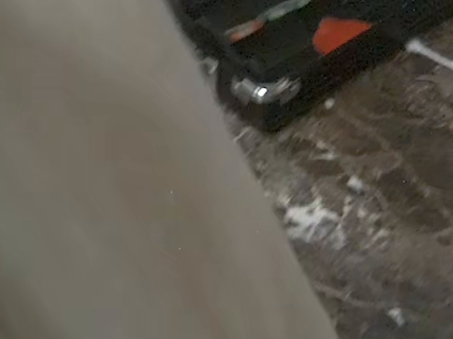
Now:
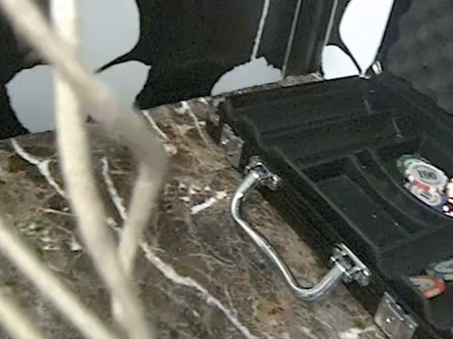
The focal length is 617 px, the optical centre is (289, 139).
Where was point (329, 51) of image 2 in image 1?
out of view
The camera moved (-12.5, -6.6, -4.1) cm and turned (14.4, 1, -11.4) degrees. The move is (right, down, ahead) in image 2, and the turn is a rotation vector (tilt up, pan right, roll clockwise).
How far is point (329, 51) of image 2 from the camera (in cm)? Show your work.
Match in image 1: out of view, so can't triangulate
Estimated depth: about 74.4 cm
